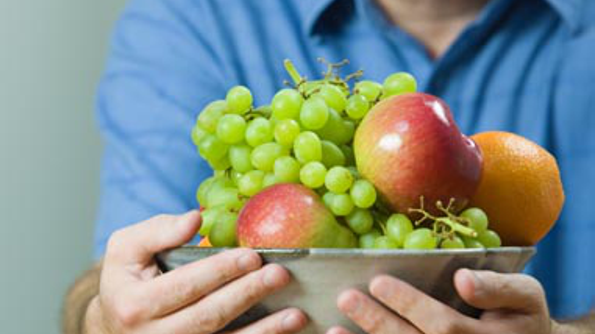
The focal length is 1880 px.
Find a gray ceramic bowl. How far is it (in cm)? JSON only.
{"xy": [324, 312], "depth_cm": 121.6}
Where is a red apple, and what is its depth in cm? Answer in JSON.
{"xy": [417, 153], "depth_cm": 120.5}
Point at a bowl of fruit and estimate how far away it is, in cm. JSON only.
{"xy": [361, 205], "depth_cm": 120.3}
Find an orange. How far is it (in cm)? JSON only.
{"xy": [517, 188], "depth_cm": 128.6}
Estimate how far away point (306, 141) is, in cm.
122.7
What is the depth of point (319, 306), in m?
1.21
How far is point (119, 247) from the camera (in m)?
1.29
